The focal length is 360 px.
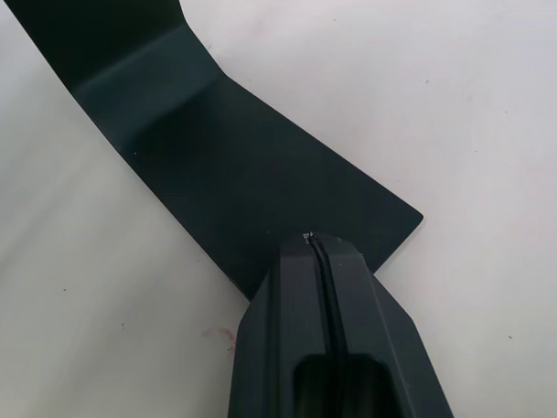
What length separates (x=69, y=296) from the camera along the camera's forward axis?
0.10 metres

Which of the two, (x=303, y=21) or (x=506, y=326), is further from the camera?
(x=303, y=21)

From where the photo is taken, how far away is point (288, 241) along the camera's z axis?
92 mm

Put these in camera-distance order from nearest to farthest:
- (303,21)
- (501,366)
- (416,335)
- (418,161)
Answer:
(416,335), (501,366), (418,161), (303,21)

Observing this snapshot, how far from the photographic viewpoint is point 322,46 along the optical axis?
0.491ft

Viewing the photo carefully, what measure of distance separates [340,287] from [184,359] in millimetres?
51

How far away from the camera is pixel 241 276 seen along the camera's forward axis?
0.10 m

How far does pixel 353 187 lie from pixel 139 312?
0.07 meters

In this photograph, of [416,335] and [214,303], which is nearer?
[416,335]

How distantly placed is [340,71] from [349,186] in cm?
5.5

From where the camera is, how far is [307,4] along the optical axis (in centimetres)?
16.5

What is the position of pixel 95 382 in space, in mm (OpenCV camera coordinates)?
(-48, 45, 93)

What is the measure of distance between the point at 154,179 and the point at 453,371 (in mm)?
101

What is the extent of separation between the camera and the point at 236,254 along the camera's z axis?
10.1 centimetres

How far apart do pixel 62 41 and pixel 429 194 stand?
121mm

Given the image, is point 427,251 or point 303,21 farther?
point 303,21

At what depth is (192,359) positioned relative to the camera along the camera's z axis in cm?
9.3

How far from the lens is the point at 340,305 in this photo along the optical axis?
2.51 inches

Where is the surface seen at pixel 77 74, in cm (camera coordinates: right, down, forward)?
(-6.7, -4.5, 11.9)

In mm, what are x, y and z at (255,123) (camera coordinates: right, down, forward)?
(-8, -30, 126)

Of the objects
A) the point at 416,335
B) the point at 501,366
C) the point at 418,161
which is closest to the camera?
the point at 416,335

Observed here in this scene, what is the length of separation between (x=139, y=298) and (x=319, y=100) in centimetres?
9.1

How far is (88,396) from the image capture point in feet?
0.30
